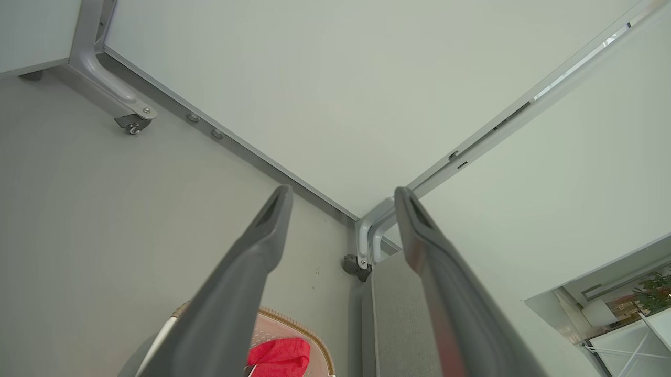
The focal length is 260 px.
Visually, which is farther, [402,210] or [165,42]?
[165,42]

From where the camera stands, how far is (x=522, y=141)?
770 millimetres

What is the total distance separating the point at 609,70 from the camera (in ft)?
2.100

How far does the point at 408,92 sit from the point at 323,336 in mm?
684

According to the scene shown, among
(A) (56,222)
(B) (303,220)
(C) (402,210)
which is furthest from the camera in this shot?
(B) (303,220)

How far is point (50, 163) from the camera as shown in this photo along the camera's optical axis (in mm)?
475

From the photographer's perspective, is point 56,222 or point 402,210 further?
point 56,222

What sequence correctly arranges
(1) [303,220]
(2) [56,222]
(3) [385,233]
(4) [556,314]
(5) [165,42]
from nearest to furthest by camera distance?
(2) [56,222]
(5) [165,42]
(1) [303,220]
(3) [385,233]
(4) [556,314]

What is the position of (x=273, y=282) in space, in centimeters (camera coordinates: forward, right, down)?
(65.0, -15.8, 26.1)

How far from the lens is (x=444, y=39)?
2.033 ft

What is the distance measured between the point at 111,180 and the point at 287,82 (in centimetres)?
46.8

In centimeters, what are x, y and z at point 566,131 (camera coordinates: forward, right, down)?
(74.5, 69.5, -14.7)

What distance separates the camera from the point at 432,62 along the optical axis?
0.653m

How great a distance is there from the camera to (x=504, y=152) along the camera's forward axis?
795 millimetres

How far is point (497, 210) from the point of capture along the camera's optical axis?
93.0 cm

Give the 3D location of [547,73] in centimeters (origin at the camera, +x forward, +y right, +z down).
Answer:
(65.7, 56.0, -28.3)

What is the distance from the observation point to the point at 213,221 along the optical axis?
644mm

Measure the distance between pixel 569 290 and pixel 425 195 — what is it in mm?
4366

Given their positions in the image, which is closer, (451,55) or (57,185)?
(57,185)

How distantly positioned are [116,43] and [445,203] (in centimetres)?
110.1

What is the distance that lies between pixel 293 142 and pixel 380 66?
331mm

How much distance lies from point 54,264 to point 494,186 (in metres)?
1.120

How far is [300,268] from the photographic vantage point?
0.737m
